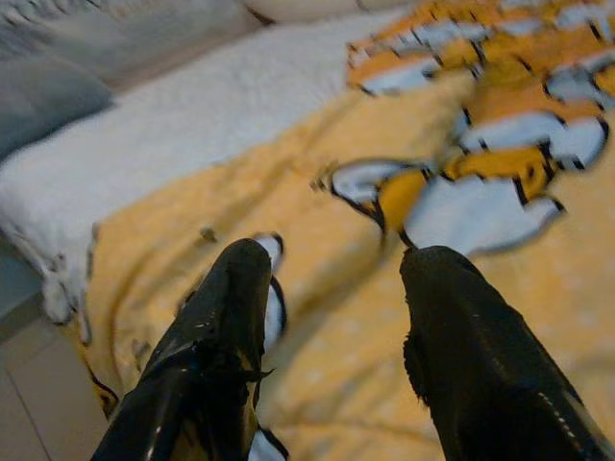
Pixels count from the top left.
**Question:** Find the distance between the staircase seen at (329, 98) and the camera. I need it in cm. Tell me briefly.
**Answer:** I don't see any staircase in this image.

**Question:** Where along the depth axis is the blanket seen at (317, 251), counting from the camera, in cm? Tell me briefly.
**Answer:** The range from the camera to the blanket seen at (317, 251) is 31.9 cm.

